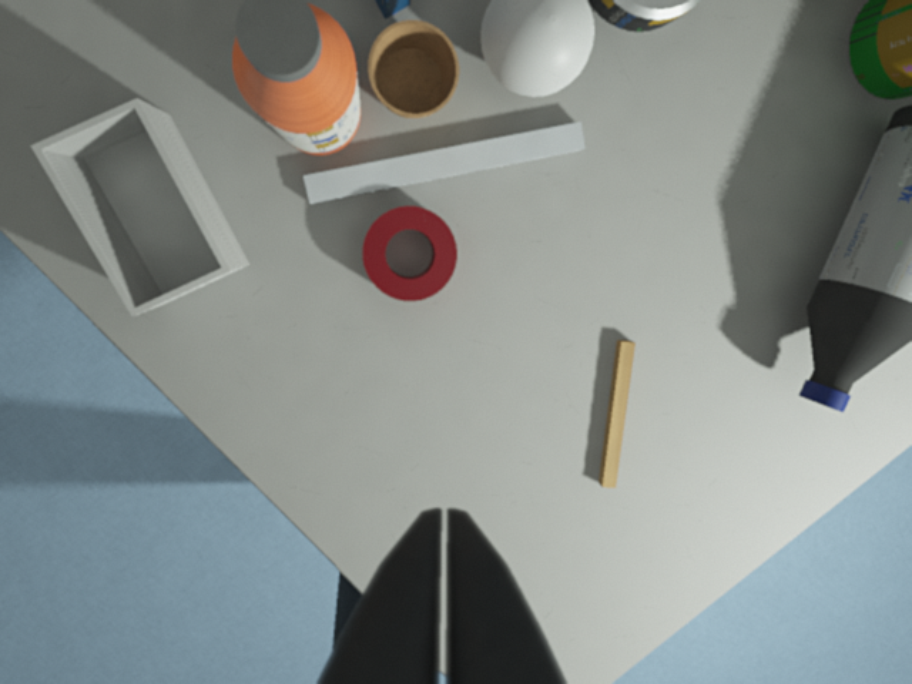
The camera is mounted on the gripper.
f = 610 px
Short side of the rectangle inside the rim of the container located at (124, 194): 5.3 cm
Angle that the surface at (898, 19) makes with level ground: 90 degrees
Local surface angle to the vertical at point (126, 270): 0 degrees
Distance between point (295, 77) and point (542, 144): 20.6 cm
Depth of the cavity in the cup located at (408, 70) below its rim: 3.3 cm
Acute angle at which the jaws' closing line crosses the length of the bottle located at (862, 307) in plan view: 71 degrees
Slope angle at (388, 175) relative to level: 0 degrees
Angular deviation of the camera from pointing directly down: 14 degrees
